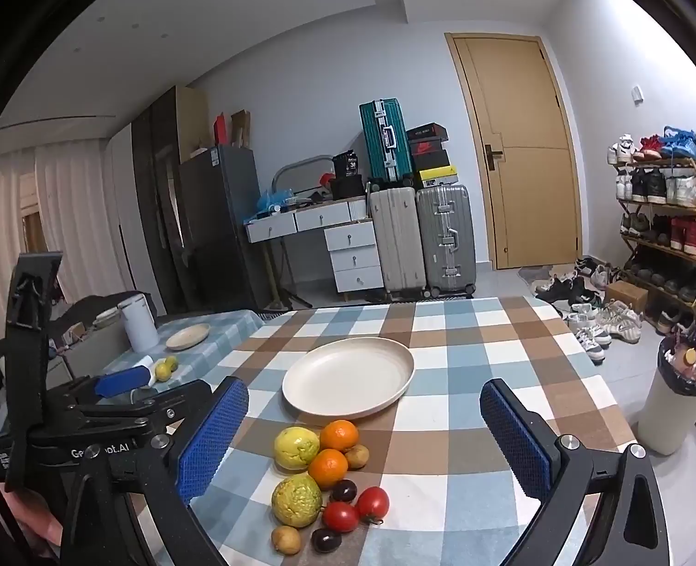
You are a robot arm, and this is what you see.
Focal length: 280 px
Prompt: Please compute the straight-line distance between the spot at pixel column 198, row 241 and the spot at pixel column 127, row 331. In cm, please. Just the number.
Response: 149.7

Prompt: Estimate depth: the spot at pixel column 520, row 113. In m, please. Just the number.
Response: 1.762

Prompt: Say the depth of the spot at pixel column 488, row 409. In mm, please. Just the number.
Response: 96

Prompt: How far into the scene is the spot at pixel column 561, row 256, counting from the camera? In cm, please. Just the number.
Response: 204.4

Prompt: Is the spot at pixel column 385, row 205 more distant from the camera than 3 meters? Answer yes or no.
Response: no

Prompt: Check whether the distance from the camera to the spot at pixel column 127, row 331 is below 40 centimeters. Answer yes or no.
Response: no

